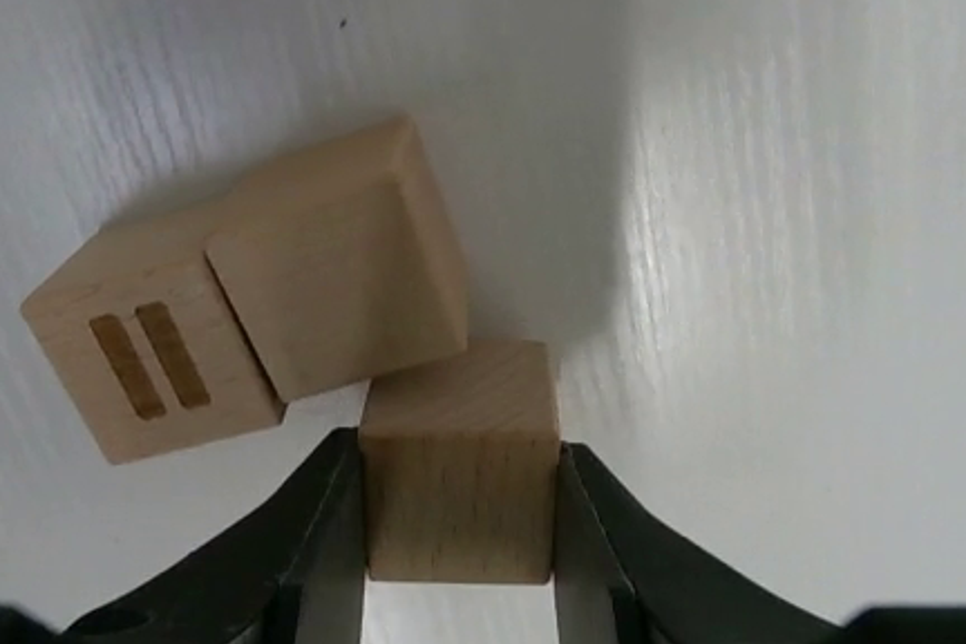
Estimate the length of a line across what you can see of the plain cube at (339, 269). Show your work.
Actual size ≈ 3.7 cm
Endpoints: (300, 153), (374, 373)
Apparent size = √((374 - 300)² + (373 - 153)²) = 232 px
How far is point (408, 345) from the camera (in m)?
0.13
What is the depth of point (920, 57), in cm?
13.6
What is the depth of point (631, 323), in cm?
15.8
